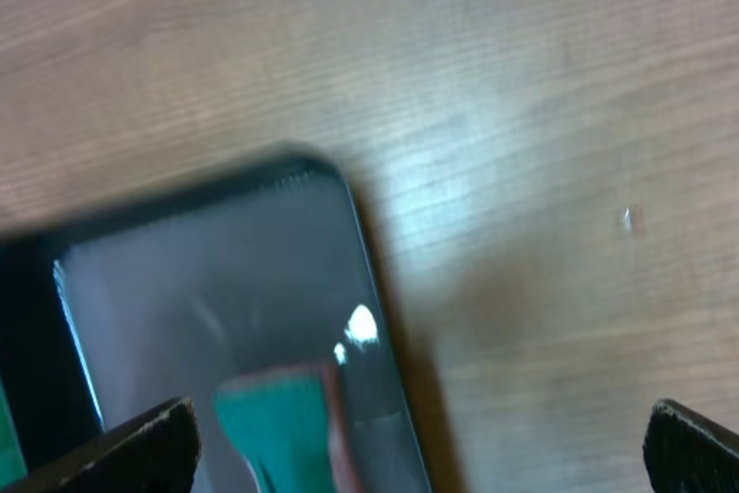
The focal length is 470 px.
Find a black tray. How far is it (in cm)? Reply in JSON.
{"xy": [199, 288], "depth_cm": 24.6}
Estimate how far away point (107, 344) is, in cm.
25.2
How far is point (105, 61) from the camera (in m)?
0.247
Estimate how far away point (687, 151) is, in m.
0.223
